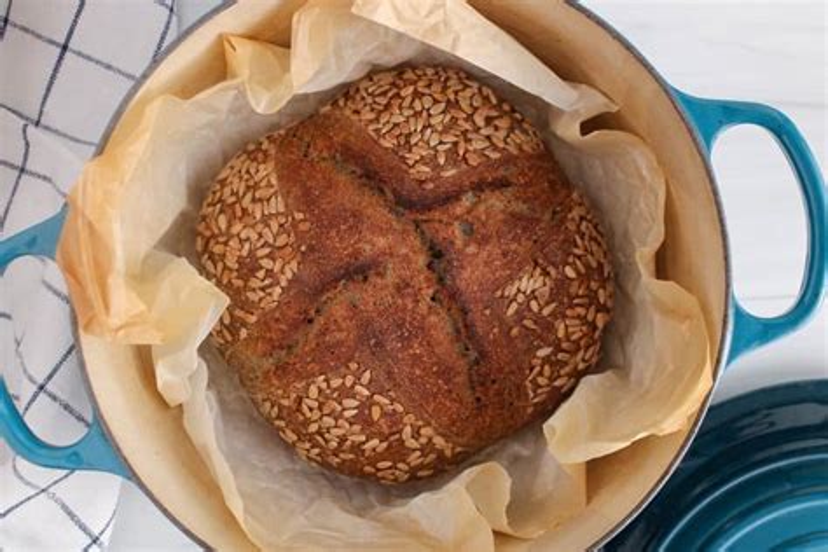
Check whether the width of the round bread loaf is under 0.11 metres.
no
